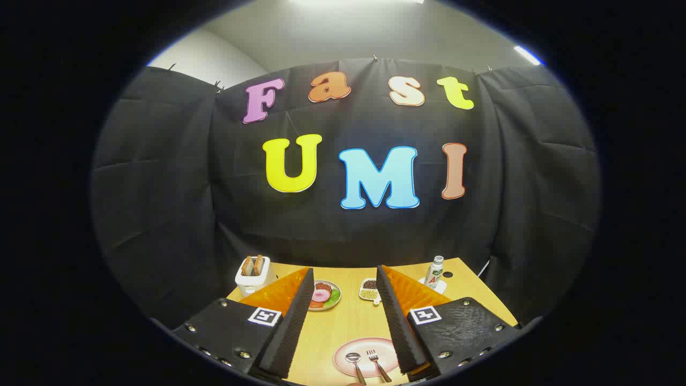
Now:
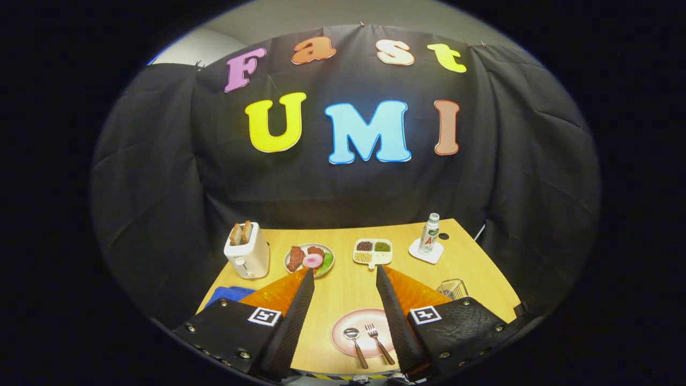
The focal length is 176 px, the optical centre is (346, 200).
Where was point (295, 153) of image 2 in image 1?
[309, 195]
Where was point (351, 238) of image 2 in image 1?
[358, 277]
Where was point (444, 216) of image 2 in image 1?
[449, 256]
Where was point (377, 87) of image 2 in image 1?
[389, 130]
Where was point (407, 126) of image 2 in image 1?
[416, 172]
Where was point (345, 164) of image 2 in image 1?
[357, 210]
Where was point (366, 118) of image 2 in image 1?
[378, 165]
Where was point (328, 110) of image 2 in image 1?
[342, 155]
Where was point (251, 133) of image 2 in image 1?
[268, 171]
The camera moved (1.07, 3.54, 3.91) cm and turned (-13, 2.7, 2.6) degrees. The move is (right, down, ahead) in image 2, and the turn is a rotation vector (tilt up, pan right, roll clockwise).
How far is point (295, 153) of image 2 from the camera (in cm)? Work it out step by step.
Match in image 1: (309, 195)
Lens distortion: too large to triangulate
Depth by eye ~ 67.8 cm
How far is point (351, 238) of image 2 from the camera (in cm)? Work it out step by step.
Match in image 1: (358, 277)
Lens distortion: too large to triangulate
Depth by eye ~ 77.4 cm
